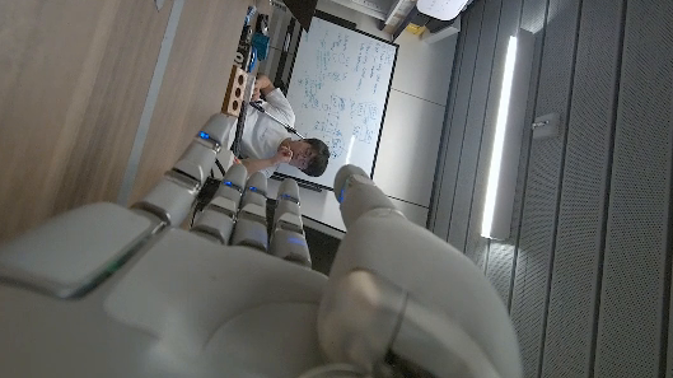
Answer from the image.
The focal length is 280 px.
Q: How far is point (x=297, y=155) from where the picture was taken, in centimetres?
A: 163.1
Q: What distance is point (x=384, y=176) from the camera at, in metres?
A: 2.395
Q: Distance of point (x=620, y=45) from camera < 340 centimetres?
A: yes
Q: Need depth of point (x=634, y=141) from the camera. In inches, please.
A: 51.3
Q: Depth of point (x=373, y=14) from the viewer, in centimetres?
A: 209.4
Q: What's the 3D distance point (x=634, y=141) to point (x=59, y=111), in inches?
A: 70.6
